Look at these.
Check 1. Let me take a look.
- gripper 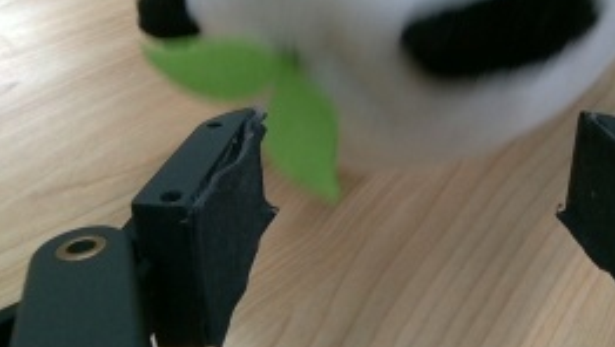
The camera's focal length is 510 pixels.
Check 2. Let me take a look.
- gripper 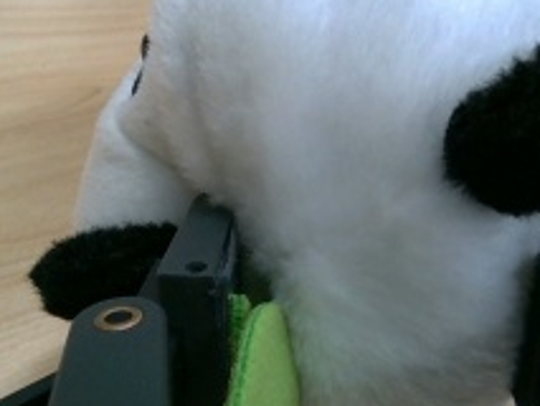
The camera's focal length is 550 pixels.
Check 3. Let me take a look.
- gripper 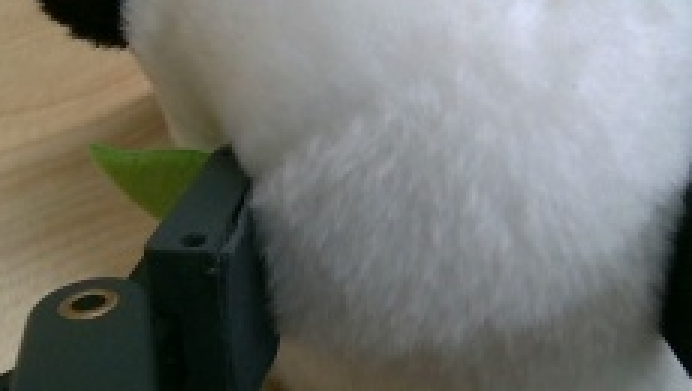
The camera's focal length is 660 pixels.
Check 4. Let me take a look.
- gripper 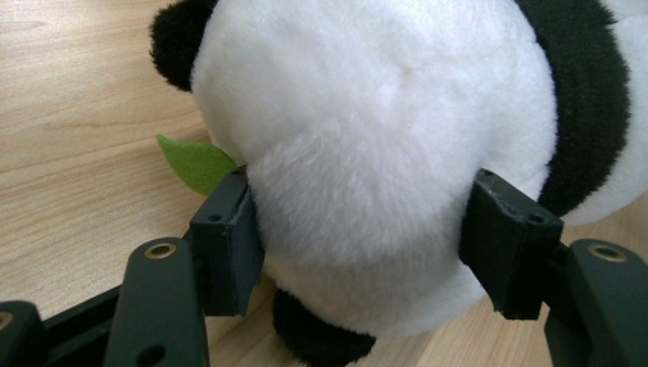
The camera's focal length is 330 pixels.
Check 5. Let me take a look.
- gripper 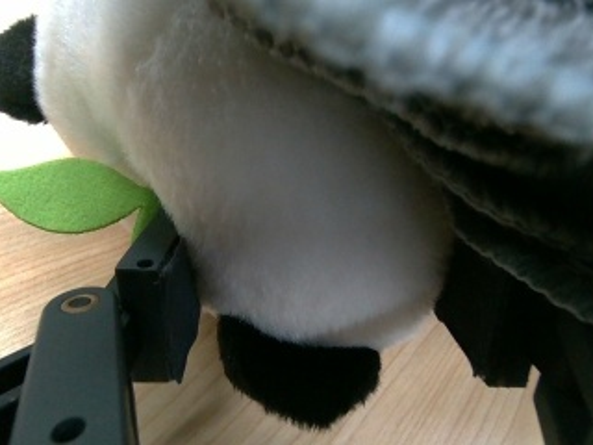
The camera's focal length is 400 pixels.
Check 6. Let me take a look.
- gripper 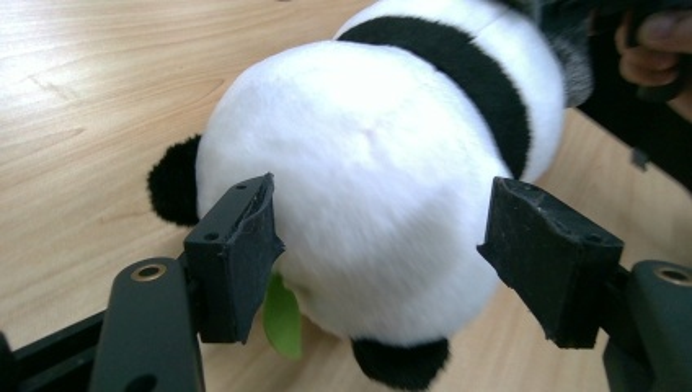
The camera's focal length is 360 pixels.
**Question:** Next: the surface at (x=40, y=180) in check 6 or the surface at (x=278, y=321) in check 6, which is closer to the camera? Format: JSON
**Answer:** {"answer": "surface at (x=278, y=321) in check 6"}

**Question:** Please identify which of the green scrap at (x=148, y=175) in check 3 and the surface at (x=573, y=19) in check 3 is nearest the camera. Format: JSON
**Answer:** {"answer": "surface at (x=573, y=19) in check 3"}

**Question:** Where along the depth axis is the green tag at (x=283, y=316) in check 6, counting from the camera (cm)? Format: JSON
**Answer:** {"answer_cm": 12.8}

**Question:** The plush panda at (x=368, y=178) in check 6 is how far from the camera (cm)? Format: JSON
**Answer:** {"answer_cm": 12.3}

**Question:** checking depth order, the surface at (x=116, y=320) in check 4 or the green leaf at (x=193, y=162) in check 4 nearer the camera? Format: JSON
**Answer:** {"answer": "surface at (x=116, y=320) in check 4"}

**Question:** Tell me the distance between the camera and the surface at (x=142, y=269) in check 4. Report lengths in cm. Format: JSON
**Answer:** {"answer_cm": 6.3}

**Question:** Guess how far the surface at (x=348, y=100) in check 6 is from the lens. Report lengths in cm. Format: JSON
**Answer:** {"answer_cm": 13.0}

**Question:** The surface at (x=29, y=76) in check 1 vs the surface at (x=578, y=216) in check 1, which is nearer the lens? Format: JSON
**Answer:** {"answer": "surface at (x=578, y=216) in check 1"}

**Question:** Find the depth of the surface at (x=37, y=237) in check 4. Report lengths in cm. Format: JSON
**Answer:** {"answer_cm": 11.1}

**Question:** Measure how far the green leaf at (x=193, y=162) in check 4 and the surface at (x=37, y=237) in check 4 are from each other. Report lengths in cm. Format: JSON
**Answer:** {"answer_cm": 5.6}

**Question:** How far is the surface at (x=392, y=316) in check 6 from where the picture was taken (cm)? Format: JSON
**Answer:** {"answer_cm": 13.3}

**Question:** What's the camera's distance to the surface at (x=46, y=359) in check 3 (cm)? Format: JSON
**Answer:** {"answer_cm": 6.4}

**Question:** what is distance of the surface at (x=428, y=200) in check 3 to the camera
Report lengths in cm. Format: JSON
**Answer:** {"answer_cm": 9.0}

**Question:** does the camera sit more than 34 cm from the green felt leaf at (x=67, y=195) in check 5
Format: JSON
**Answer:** {"answer": false}

